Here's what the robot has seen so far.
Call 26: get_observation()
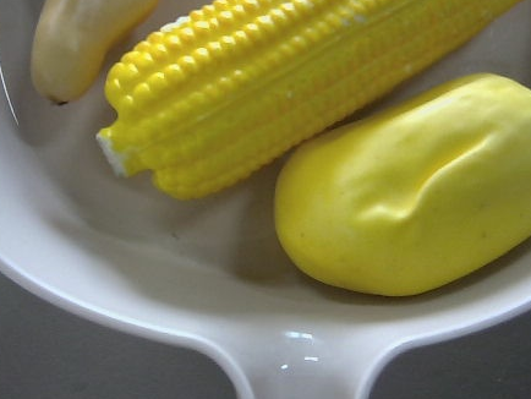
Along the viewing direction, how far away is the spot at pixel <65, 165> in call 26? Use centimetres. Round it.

20

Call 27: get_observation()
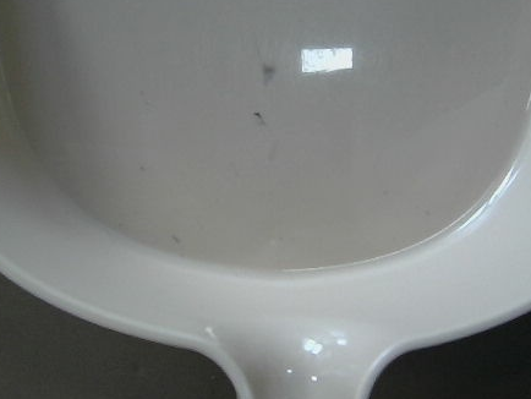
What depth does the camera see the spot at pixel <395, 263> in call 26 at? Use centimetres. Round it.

15

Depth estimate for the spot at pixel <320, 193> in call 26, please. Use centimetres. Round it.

16

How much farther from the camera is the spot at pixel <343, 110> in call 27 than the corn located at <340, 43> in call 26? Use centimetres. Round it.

6

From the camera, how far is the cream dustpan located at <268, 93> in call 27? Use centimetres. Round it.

21

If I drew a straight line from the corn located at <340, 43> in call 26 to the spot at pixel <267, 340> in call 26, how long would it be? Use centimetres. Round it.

8

